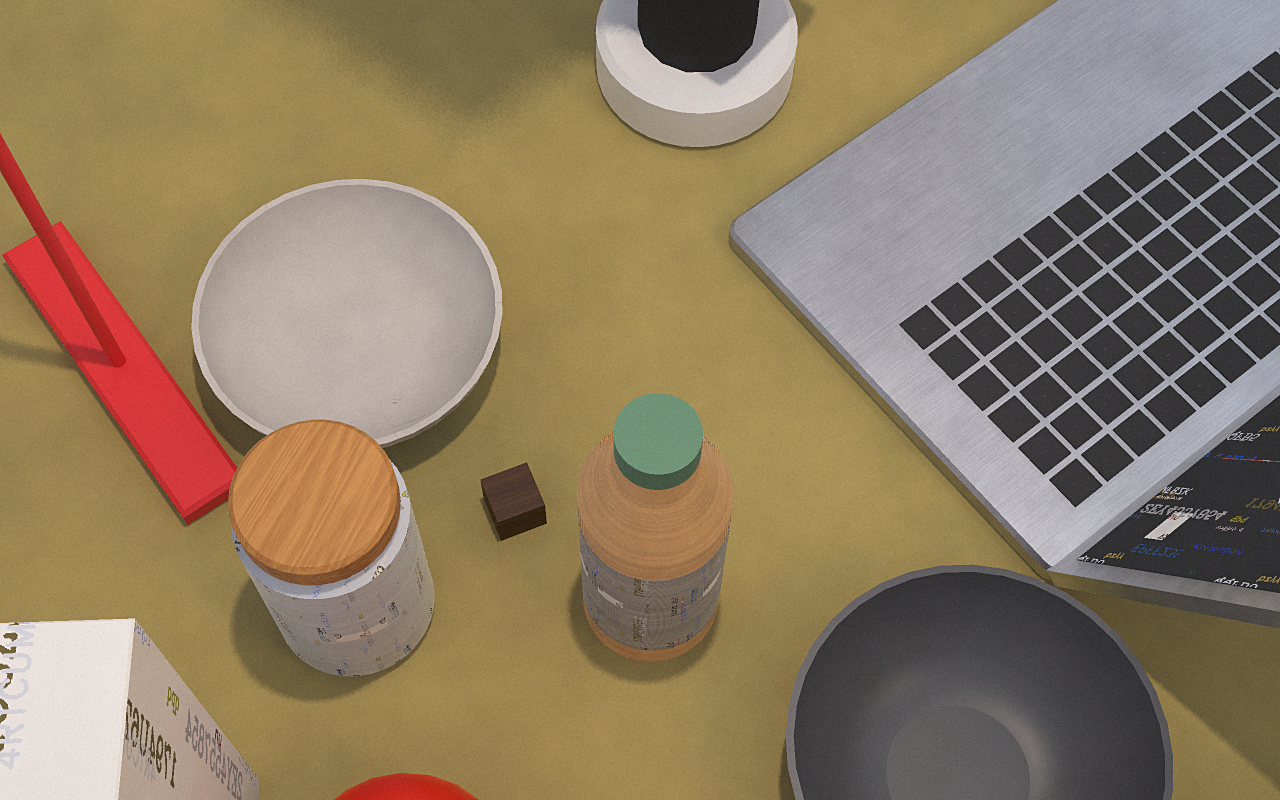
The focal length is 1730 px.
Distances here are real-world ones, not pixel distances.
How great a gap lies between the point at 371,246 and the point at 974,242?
274 millimetres

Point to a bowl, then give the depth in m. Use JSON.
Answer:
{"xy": [348, 310], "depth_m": 0.776}

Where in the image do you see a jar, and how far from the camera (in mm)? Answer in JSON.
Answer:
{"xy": [332, 546], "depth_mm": 603}

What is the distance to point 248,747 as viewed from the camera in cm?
69.2

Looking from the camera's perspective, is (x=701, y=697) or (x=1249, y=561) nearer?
(x=1249, y=561)

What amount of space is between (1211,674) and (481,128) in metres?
0.410

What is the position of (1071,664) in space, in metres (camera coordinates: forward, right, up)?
(0.686, 0.171, -0.105)

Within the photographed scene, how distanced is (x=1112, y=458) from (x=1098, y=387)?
3.4cm

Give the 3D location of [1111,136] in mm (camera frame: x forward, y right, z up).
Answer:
(812, 222, 124)

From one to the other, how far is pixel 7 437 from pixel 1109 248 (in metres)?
0.496

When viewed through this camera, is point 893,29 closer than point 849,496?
No

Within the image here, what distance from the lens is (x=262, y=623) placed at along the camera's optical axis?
715 millimetres

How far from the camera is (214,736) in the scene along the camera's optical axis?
60.9 cm

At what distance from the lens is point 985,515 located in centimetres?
73.6

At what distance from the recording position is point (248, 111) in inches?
32.59

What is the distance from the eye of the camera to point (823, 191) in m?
0.797

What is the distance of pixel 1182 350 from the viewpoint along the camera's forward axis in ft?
2.498

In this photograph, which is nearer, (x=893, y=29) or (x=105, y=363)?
(x=105, y=363)

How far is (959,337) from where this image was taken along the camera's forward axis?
76.4cm
